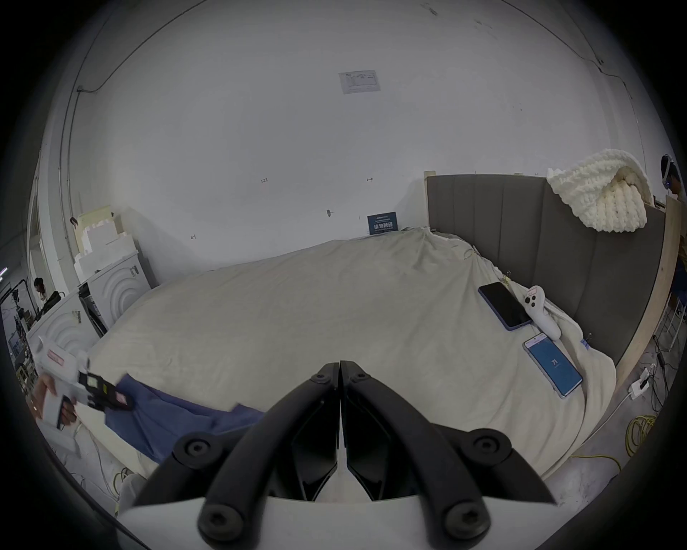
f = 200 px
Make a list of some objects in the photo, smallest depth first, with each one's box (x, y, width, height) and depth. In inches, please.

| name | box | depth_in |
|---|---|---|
| smartphone | [478, 281, 54, 50] | 14.3 |
| dark blue sign | [367, 212, 31, 23] | 47.4 |

